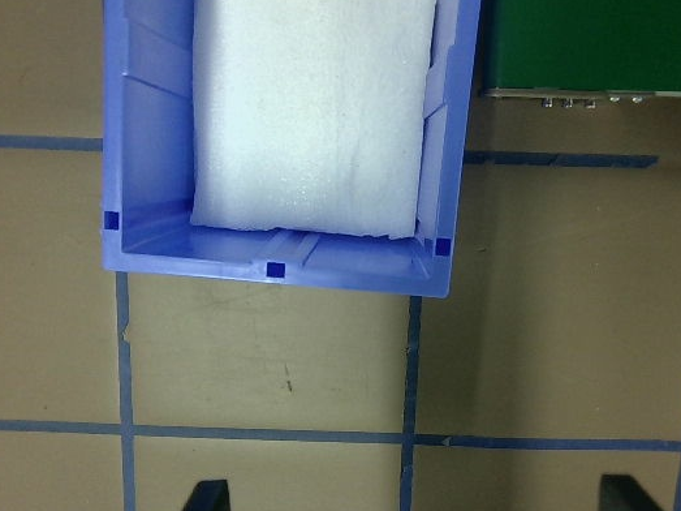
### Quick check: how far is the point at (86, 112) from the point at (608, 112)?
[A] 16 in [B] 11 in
[A] 16 in

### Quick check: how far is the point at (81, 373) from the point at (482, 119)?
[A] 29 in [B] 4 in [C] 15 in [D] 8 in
[C] 15 in

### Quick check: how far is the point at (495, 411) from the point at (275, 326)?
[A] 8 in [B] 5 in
[A] 8 in

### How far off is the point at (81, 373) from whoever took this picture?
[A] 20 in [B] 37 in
[A] 20 in

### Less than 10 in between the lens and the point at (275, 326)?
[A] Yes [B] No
[B] No

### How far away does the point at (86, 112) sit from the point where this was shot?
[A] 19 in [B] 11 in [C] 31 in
[A] 19 in

